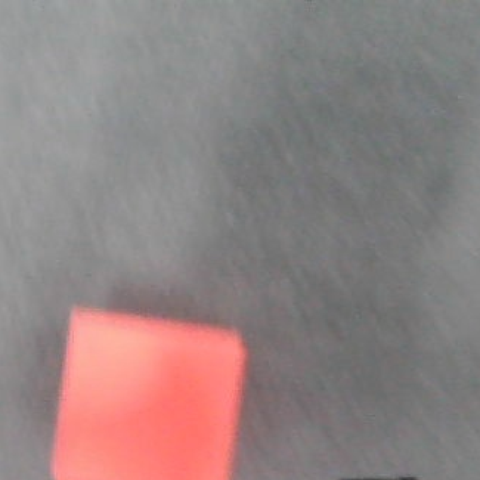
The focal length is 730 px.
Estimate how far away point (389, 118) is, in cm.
17.4
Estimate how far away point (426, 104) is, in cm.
17.3
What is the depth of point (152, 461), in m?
0.141
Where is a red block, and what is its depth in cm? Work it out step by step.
Pixel: (149, 390)
Endpoints: (60, 404), (236, 427)
Size in pixels = √((236 − 60)² + (427 − 404)²) = 177 px
Physical size ≈ 3.5 cm
Depth = focal length × physical size ÷ size in pixels = 730 × 3.5 ÷ 177 = 14.4 cm
